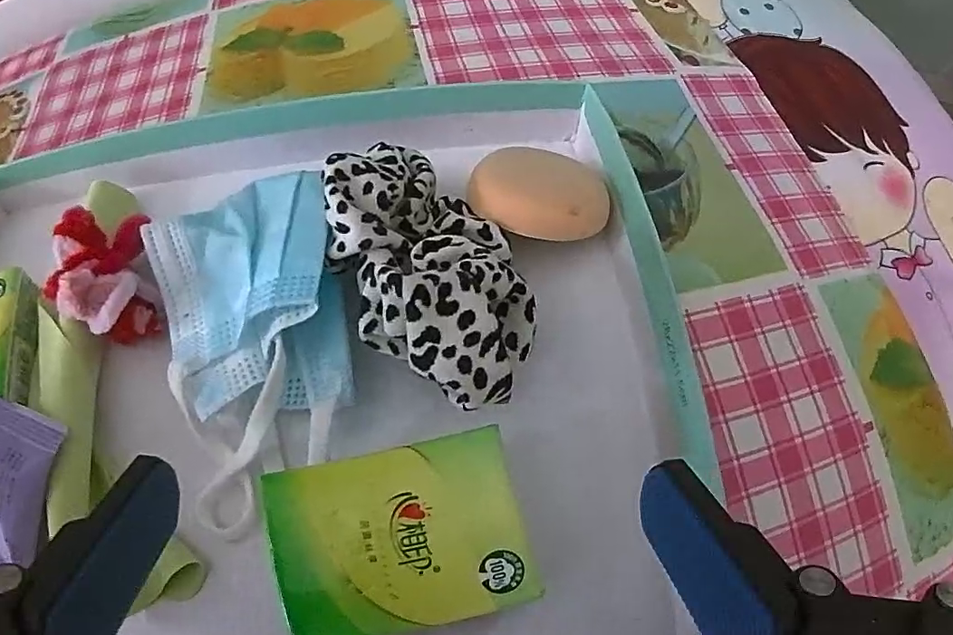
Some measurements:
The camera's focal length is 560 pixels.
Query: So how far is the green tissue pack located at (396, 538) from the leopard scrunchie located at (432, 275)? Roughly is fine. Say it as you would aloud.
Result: Six centimetres
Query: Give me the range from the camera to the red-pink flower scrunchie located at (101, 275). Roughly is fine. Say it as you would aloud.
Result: Seventeen centimetres
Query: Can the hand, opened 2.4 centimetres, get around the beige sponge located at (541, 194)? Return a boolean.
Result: False
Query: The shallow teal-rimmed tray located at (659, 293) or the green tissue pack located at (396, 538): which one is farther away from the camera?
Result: The shallow teal-rimmed tray
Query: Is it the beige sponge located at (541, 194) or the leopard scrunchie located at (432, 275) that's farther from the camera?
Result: The beige sponge
